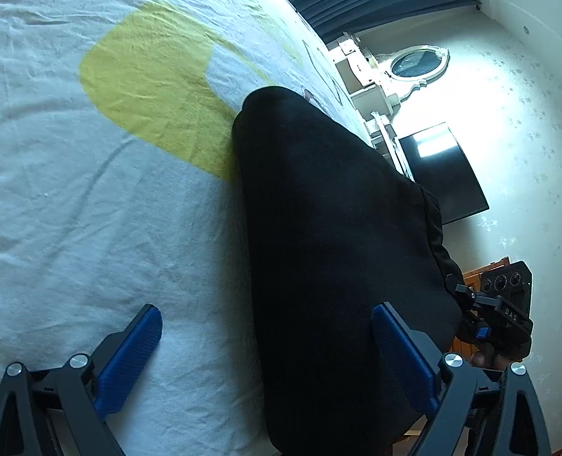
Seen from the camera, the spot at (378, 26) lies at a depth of 240.4cm.
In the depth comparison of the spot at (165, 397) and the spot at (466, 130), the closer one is the spot at (165, 397).
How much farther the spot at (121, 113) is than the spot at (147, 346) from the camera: 2.3cm.
